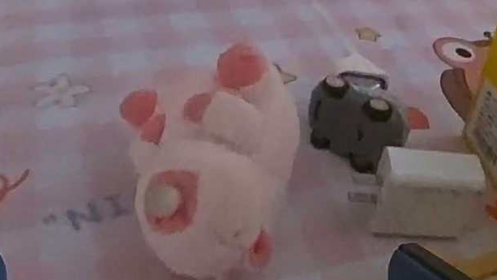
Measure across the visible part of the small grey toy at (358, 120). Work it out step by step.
Real size ~ 5.9 cm
Opposite edges: (358, 72), (358, 171)
Size in pixels = 171 - 72 = 99 px
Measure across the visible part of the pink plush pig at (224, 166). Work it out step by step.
Real size ~ 8.5 cm
Opposite edges: (135, 208), (299, 132)
Size in pixels = sqrt((299 - 135)**2 + (208 - 132)**2) = 181 px
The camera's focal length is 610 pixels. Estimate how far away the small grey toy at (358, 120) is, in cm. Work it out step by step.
Depth = focal length * real size / size in pixels = 610 * 5.9 / 99 = 36.4 cm
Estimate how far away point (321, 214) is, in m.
0.32
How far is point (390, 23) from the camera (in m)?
0.49
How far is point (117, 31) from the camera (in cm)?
46.4
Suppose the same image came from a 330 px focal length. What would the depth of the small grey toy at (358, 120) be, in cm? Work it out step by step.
Depth = focal length * real size / size in pixels = 330 * 5.9 / 99 = 19.7 cm
